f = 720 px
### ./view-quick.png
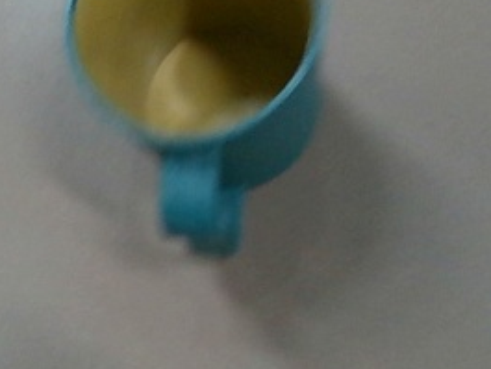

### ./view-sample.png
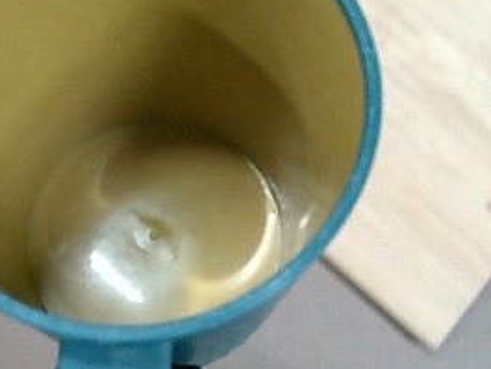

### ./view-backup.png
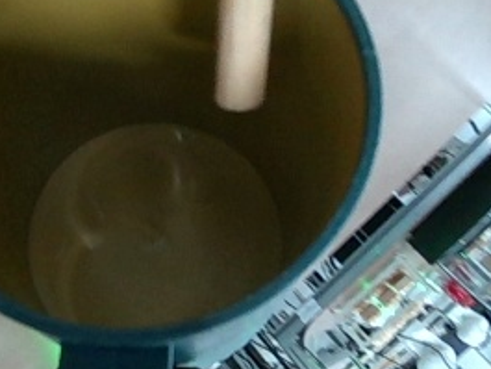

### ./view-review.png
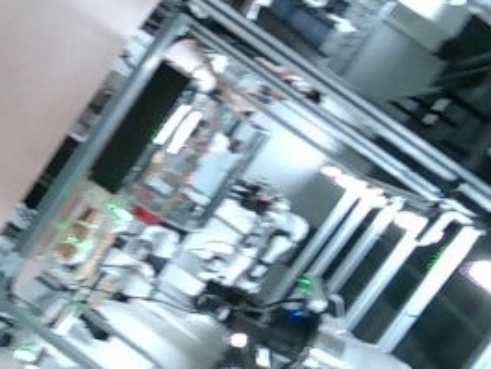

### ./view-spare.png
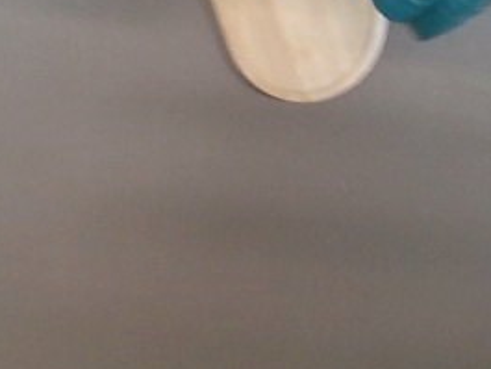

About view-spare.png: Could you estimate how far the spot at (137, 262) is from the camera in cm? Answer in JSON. {"result_cm": 64.1}
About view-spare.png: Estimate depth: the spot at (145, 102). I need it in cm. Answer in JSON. {"result_cm": 60.9}
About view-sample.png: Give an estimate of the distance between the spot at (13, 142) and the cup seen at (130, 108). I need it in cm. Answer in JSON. {"result_cm": 3.8}
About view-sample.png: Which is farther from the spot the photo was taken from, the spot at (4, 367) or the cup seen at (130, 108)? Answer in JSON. {"result": "spot at (4, 367)"}
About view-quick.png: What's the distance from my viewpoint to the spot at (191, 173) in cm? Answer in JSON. {"result_cm": 21.7}
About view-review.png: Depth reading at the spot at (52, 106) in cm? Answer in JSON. {"result_cm": 152.3}
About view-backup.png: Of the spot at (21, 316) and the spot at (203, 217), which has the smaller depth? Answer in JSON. {"result": "spot at (21, 316)"}
